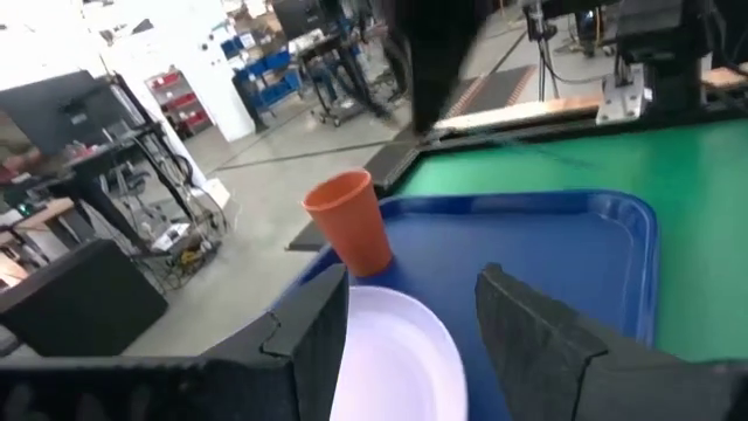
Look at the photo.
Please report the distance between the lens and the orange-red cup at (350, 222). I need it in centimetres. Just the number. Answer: 41.1
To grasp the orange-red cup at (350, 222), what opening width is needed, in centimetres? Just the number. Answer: 6.7
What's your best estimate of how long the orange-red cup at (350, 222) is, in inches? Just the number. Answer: 4.9
